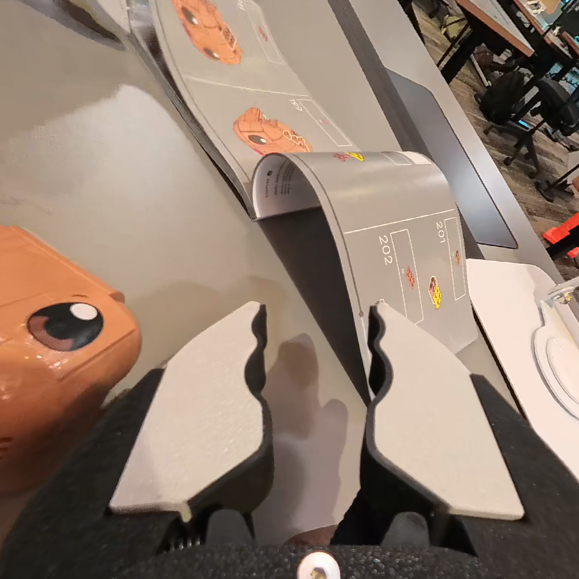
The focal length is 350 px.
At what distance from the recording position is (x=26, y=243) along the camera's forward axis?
0.108 m

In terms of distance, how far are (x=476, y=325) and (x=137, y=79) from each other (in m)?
0.274

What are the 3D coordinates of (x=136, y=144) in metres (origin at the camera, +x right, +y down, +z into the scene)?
(-0.079, -0.074, 0.207)

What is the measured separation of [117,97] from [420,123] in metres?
0.322

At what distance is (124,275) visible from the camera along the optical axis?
16.3cm

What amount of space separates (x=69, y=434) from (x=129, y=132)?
0.161 metres

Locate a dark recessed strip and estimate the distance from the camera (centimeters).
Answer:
(423,114), 42.9 centimeters

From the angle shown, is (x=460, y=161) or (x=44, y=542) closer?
(x=44, y=542)

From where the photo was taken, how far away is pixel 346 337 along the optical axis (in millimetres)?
197

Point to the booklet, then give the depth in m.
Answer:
[263, 91], 0.283 m

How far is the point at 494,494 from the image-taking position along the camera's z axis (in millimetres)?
58

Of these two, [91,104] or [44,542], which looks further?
[91,104]

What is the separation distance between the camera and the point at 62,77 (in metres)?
0.210

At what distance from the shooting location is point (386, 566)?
45 mm

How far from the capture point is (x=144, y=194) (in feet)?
0.630

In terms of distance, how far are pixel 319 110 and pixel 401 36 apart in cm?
35.0

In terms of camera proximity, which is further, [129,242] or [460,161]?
[460,161]

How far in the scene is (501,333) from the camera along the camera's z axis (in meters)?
0.262

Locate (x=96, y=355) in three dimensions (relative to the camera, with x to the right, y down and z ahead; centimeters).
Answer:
(-4.9, 1.8, 9.4)
